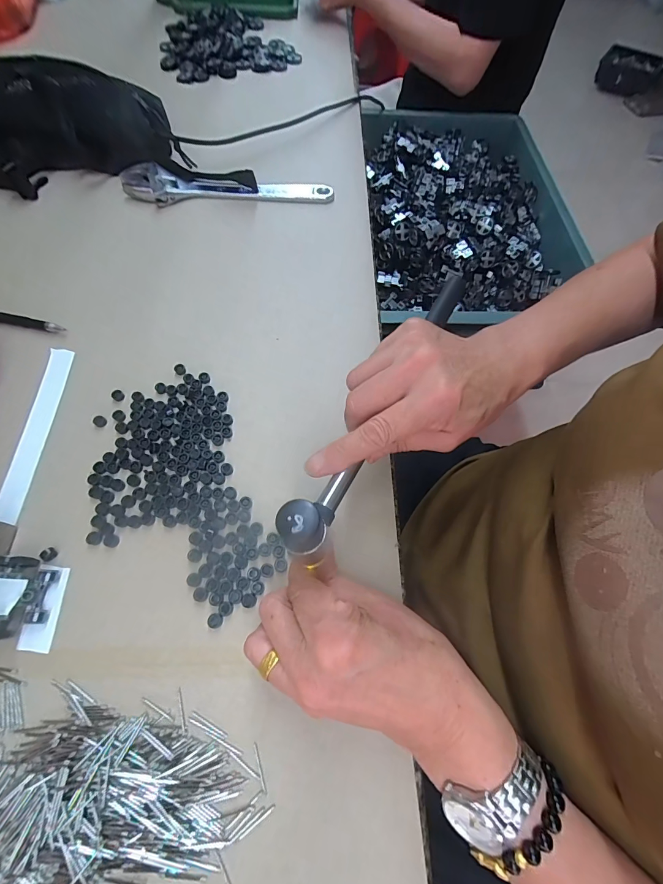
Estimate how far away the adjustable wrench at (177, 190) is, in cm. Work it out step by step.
Edges: (120, 176), (331, 202)
True size across the line of sight ≈ 24.9 cm
Apparent size = √((331 - 120)² + (202 - 176)²) = 213 px
Focal length ≈ 360 px
Distance = focal length · true size / apparent size = 360 · 24.9 / 213 = 42.1 cm
